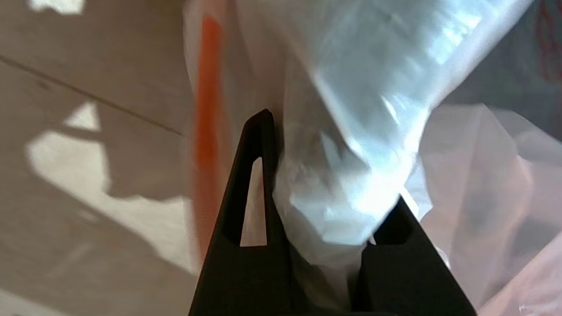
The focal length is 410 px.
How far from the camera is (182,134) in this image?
0.381m

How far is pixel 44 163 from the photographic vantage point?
33.3 cm

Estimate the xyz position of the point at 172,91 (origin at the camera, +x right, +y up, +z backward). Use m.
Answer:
(-0.096, 0.059, -0.353)

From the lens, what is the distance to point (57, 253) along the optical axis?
15.09 inches

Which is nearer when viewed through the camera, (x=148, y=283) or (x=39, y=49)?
(x=39, y=49)

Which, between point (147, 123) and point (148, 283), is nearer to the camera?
point (147, 123)

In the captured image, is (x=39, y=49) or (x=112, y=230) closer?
(x=39, y=49)

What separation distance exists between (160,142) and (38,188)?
0.366 ft

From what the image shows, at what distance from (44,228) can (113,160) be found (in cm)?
9.1

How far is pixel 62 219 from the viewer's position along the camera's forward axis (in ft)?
1.210

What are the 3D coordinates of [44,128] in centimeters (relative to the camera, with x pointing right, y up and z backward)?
(-19.2, 2.4, -31.8)

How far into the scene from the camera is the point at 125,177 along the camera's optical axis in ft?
1.235

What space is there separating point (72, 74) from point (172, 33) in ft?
0.279

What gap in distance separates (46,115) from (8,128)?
0.096 feet

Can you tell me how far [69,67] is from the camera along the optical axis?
303 millimetres

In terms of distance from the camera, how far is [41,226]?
14.24 inches

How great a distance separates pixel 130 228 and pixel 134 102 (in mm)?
140

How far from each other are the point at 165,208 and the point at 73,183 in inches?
3.73

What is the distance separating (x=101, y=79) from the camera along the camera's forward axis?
319 mm

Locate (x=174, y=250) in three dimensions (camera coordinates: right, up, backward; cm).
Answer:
(-12.0, -10.3, -45.3)

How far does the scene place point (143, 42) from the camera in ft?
1.048
